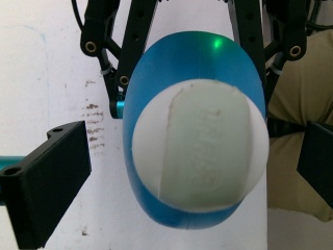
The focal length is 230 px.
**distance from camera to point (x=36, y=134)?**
32.5 cm.

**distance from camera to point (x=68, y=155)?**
8.7 cm.

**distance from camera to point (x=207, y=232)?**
31.3 cm.

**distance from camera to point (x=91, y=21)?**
12.3 cm.

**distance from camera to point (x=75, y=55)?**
31.8 cm.

